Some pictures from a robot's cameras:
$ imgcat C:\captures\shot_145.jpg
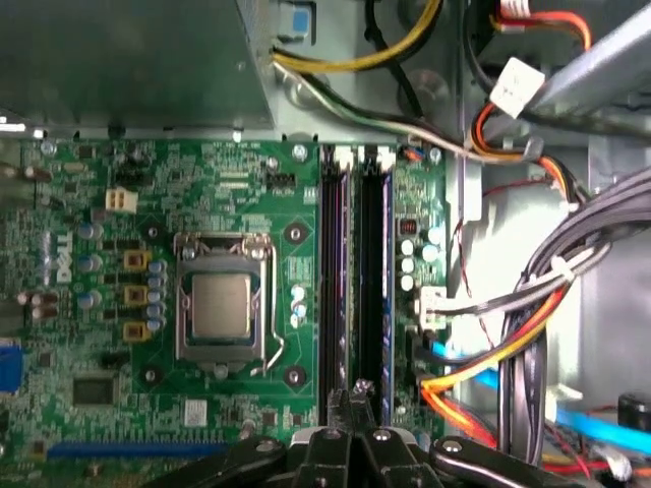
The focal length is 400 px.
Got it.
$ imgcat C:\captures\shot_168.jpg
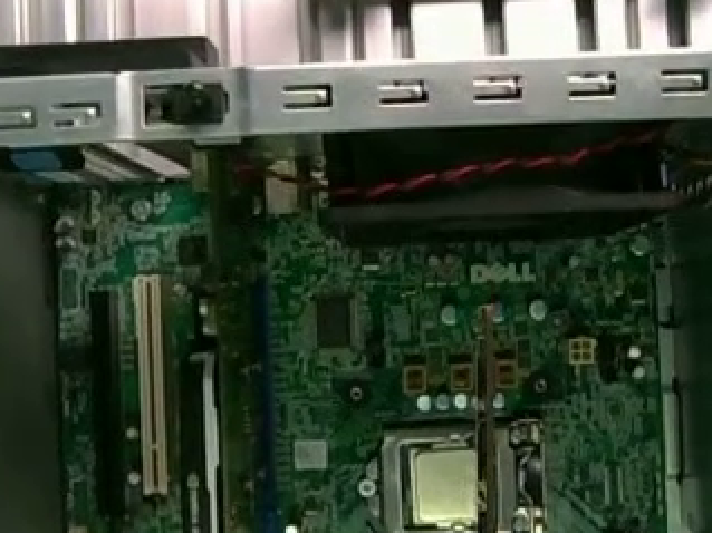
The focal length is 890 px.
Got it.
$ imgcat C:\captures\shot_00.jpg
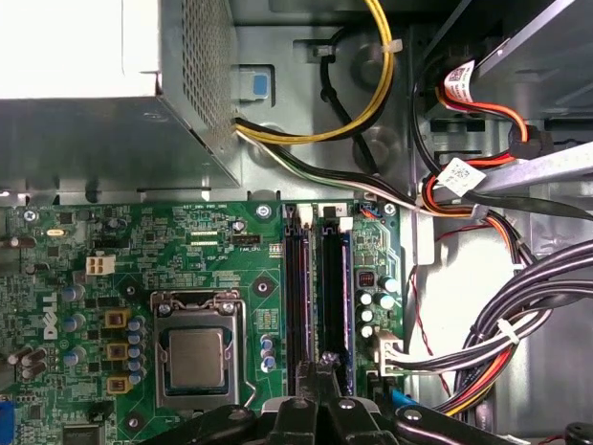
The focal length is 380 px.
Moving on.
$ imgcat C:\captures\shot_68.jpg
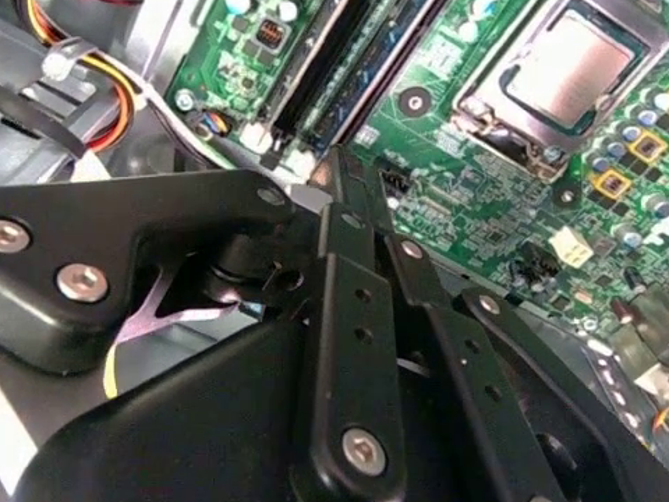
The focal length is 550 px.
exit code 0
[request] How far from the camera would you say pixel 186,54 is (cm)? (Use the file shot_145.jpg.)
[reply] 14.0 cm
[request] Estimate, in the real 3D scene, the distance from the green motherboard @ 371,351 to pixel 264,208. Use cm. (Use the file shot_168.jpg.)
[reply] 7.2 cm
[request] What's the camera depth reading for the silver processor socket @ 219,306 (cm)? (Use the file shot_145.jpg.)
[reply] 20.6 cm
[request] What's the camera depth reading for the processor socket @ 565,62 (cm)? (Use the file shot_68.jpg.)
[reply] 18.9 cm
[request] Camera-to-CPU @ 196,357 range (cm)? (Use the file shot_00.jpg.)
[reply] 20.7 cm
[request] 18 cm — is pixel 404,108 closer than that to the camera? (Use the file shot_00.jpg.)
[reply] no
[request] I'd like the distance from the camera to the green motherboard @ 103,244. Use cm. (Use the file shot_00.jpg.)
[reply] 21.3 cm
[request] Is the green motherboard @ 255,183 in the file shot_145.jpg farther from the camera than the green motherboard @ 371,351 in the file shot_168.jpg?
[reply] no
